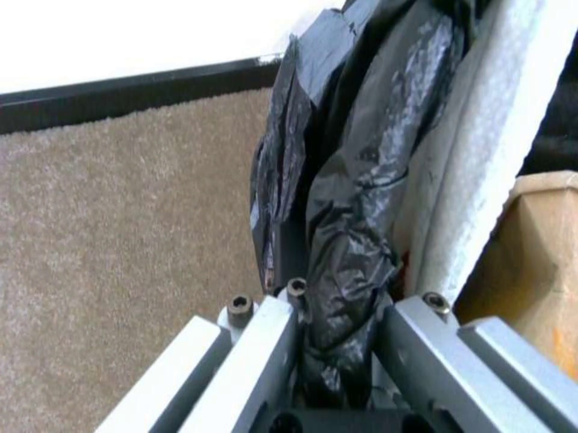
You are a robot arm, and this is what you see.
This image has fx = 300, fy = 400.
Q: Could you check which is nearer to the camera, the surface at <66, 132> or the surface at <320, 44>?
A: the surface at <320, 44>
Q: Which is closest to the camera between the surface at <173, 132> and the surface at <90, 371>?
A: the surface at <90, 371>
Q: I want to know how far the surface at <47, 395> is from the camera.
A: ~32.4 cm
